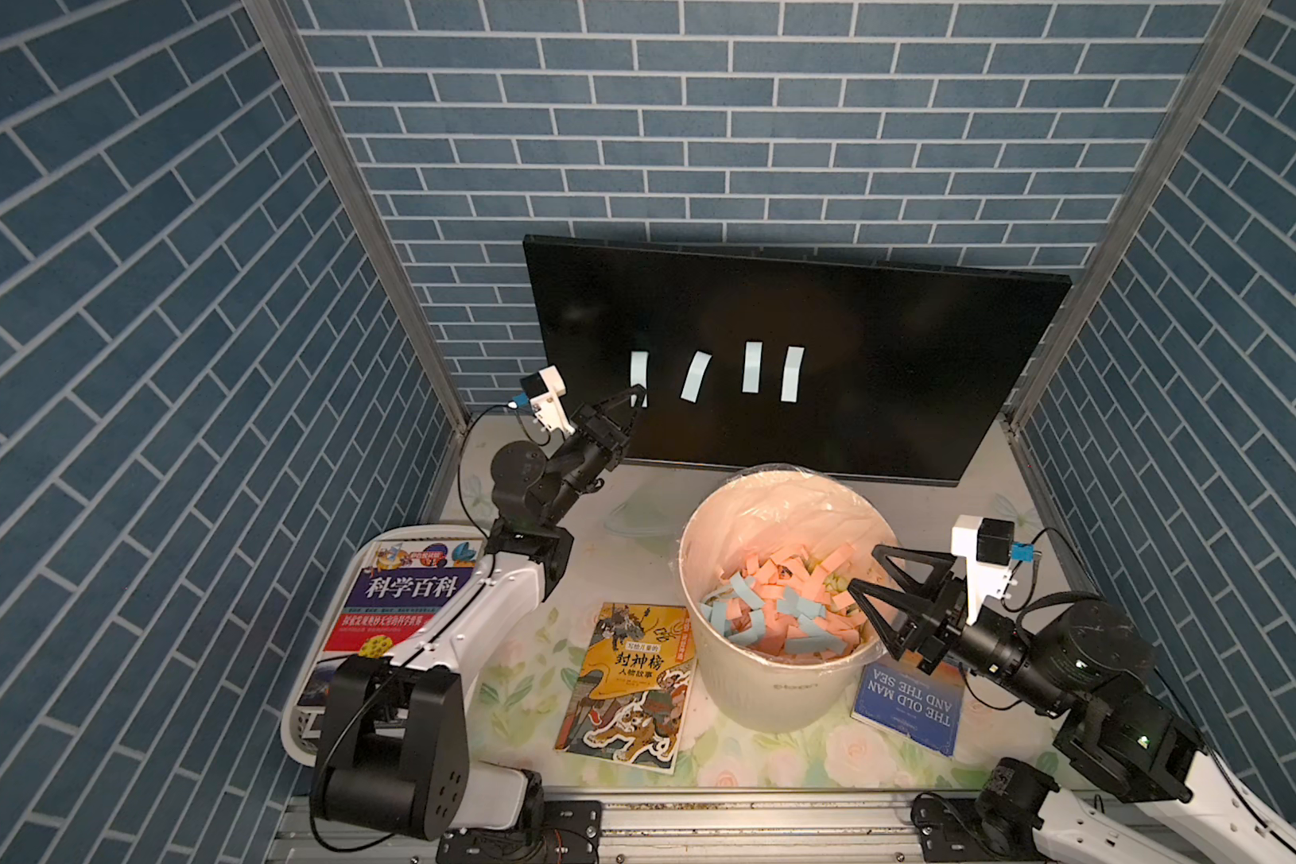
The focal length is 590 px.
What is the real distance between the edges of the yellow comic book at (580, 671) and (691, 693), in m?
0.17
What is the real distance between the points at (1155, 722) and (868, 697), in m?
0.41
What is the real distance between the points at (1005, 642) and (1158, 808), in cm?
16.2
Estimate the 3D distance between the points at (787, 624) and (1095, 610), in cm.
40.6
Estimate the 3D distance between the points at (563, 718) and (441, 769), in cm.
43.5
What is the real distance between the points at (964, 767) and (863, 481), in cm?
42.5
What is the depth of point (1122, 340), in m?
0.96
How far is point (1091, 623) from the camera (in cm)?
45.4
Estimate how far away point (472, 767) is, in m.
0.54
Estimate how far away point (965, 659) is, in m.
0.53
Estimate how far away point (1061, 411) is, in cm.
113.5
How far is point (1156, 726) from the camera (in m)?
0.48
